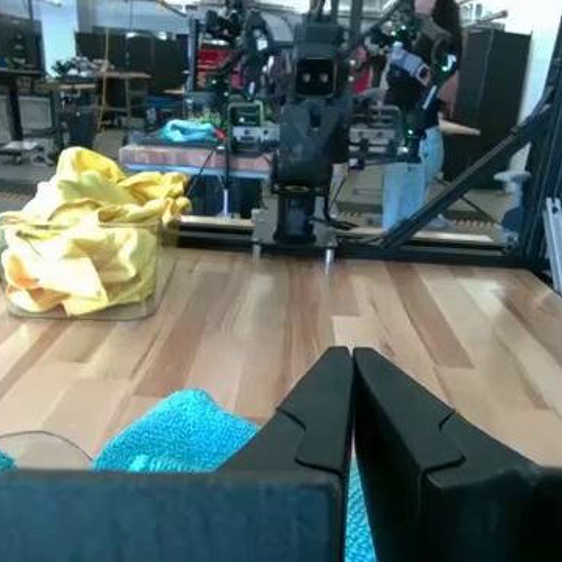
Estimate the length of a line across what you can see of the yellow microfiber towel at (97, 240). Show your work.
Physical size ≈ 15.6 cm
Edges: (1, 215), (155, 256)
Size in the image = sqrt((155 - 1)^2 + (256 - 215)^2) = 159 px
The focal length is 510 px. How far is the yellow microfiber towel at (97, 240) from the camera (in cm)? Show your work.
Distance from the camera = focal length * physical size / size in the image = 510 * 15.6 / 159 = 50.0 cm
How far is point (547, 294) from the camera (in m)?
0.689
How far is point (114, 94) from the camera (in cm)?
429.1
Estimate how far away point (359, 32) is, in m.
0.535
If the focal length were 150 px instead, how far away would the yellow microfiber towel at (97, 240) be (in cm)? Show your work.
Distance from the camera = focal length * physical size / size in the image = 150 * 15.6 / 159 = 14.7 cm
